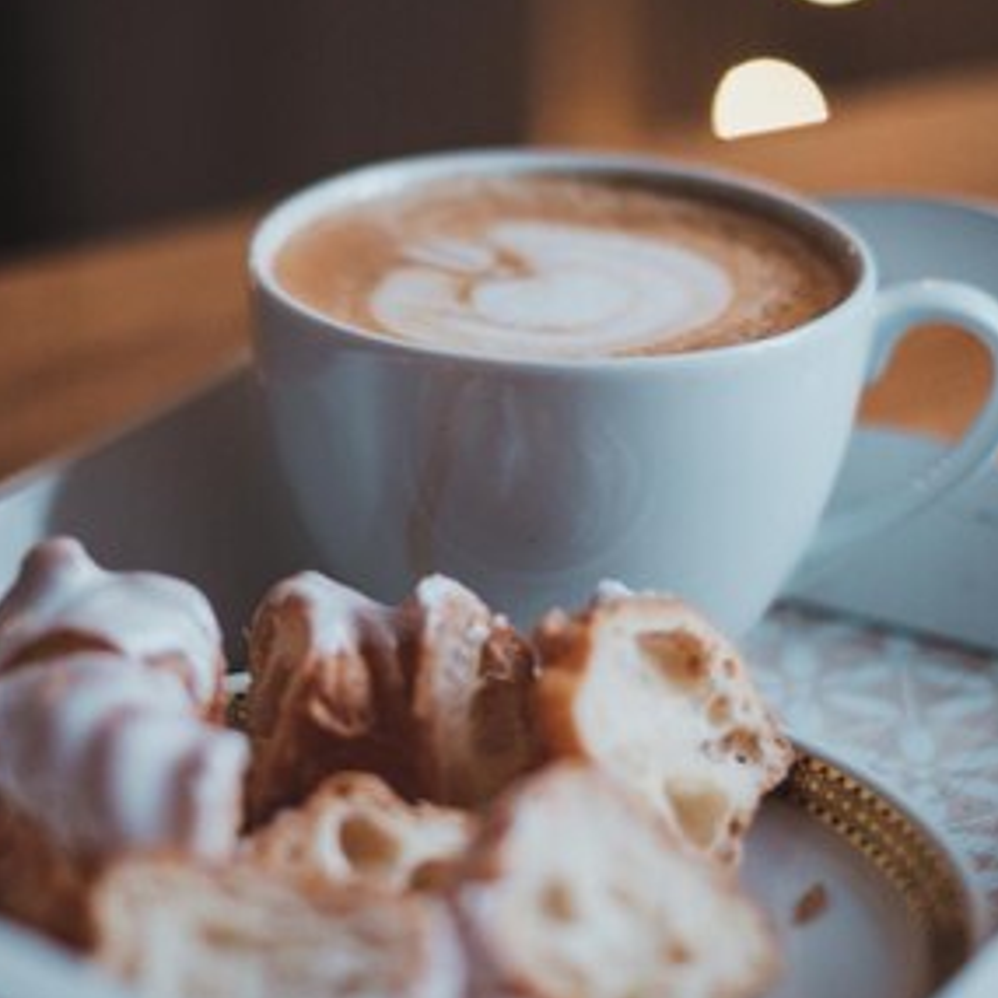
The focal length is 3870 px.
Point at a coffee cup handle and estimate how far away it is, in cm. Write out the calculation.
Pixel: (975, 435)
Edge pixels: (807, 576), (989, 295)
Size in pixels = √((989 - 807)² + (576 - 295)²) = 335 px
Physical size ≈ 5.4 cm
Depth = focal length × physical size / size in pixels = 3870 × 5.4 / 335 = 62.4 cm
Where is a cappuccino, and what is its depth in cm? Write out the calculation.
Pixel: (562, 271)
Edge pixels: (274, 264), (849, 278)
Size in pixels = √((849 - 274)² + (278 - 264)²) = 575 px
Physical size ≈ 9.6 cm
Depth = focal length × physical size / size in pixels = 3870 × 9.6 / 575 = 64.6 cm
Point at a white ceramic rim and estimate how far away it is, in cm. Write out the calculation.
Pixel: (565, 169)
Edge pixels: (257, 239), (873, 260)
Size in pixels = √((873 - 257)² + (260 - 239)²) = 616 px
Physical size ≈ 10.5 cm
Depth = focal length × physical size / size in pixels = 3870 × 10.5 / 616 = 66.0 cm
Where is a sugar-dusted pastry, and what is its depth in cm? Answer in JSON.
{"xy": [295, 975], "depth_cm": 47.8}
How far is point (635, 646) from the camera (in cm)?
53.8
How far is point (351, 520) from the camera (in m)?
0.61
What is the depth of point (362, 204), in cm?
66.7
